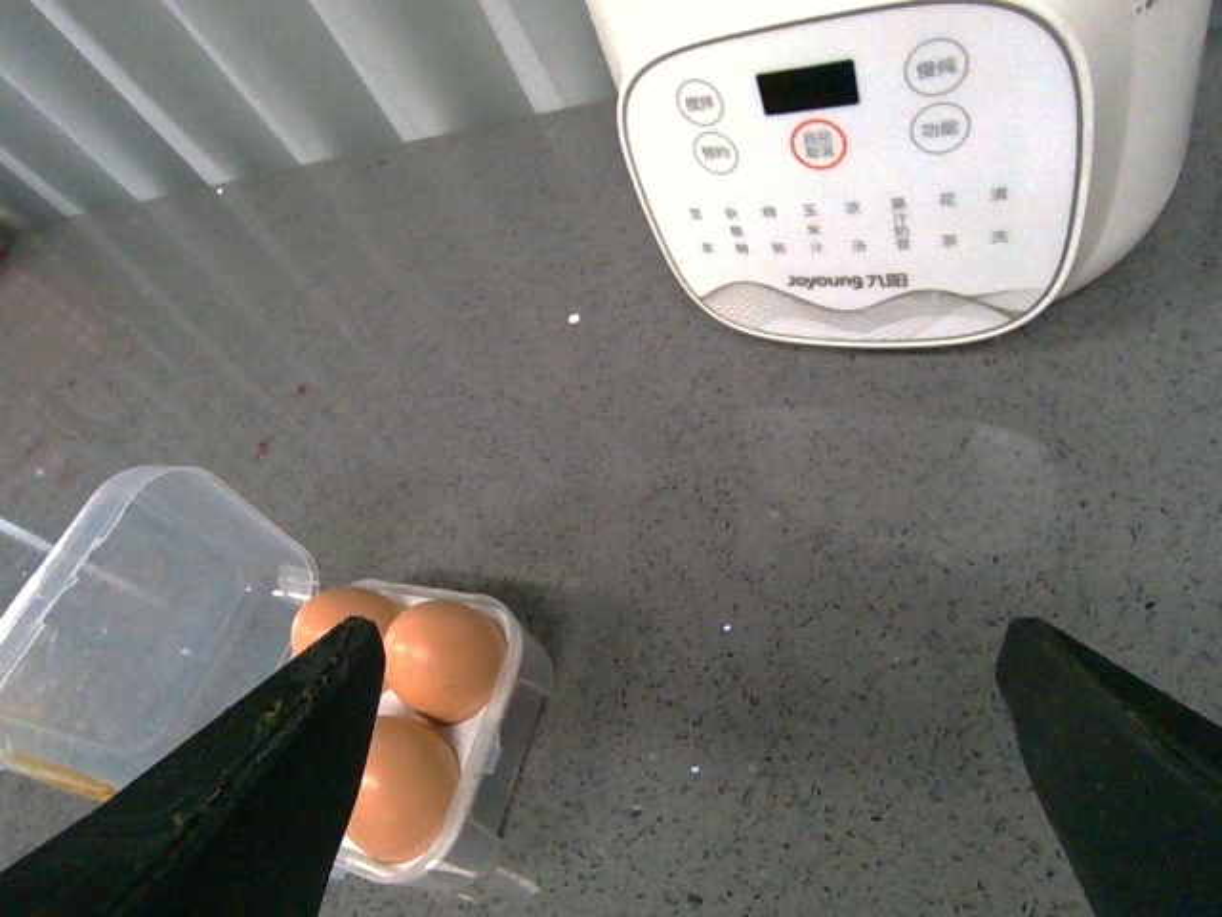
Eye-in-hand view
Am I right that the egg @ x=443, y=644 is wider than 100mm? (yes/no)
No

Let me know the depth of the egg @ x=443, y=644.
The camera is 10.2in from the egg @ x=443, y=644.

